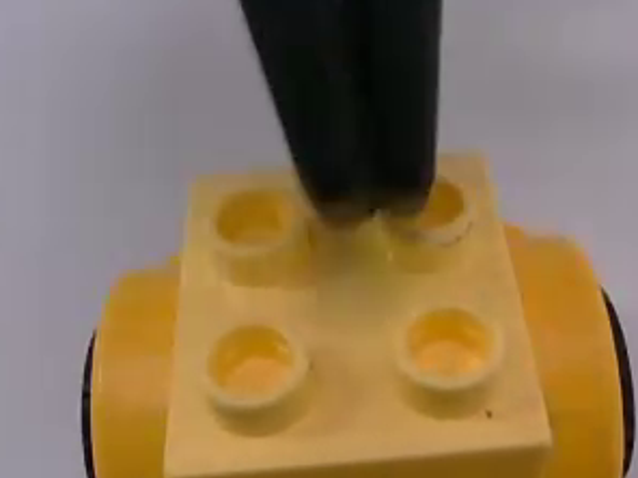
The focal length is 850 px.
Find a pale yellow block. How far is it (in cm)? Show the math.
Pixel: (356, 405)
Endpoints: (171, 376), (531, 345)
Size in the image = √((531 - 171)² + (376 - 345)²) = 361 px
Real size ≈ 3.2 cm
Depth = focal length × real size / size in the image = 850 × 3.2 / 361 = 7.5 cm
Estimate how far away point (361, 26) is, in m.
0.063
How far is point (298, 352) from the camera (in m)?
0.071
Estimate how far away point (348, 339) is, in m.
0.075
